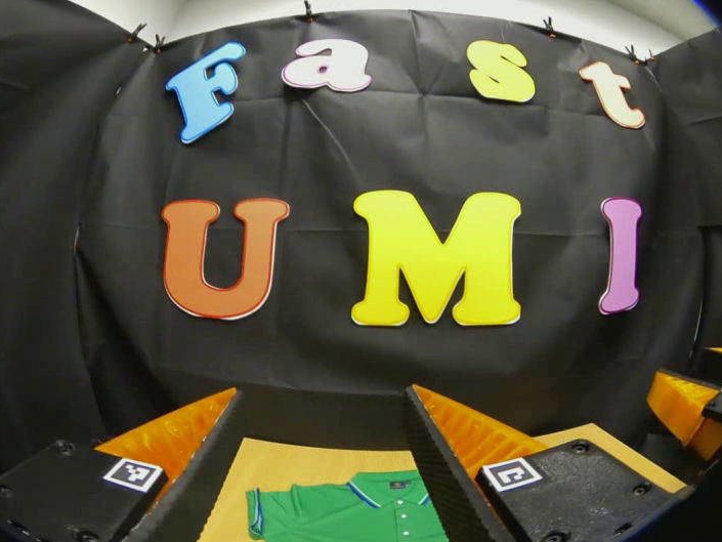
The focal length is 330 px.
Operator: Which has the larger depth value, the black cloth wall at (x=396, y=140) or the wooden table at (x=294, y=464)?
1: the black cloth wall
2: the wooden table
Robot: 1
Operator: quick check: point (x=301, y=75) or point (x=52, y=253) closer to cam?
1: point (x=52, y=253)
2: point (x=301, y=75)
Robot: 1
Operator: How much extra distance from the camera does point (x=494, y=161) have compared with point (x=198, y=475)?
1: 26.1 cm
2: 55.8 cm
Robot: 2
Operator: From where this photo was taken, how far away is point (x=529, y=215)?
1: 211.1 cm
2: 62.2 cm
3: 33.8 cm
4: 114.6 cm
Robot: 2
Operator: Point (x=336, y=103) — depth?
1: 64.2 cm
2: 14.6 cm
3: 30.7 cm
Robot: 1
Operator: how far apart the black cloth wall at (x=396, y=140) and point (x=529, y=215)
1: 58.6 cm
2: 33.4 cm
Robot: 2
